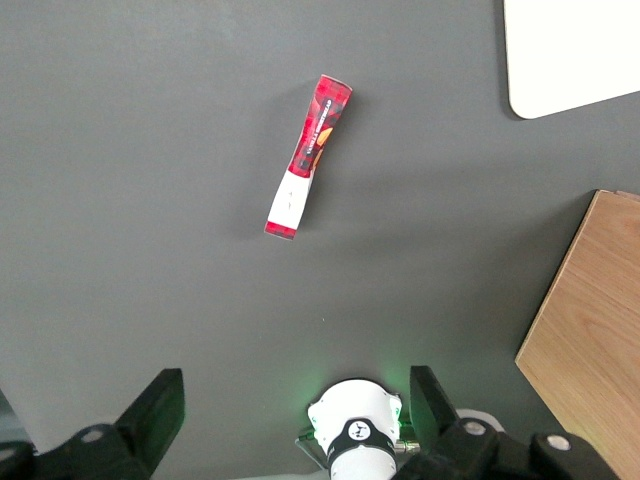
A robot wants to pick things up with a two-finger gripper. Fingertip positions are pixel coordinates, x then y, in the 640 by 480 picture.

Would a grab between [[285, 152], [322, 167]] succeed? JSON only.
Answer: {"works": true}

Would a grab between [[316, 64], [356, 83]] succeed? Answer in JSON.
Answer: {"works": false, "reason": "off_balance"}

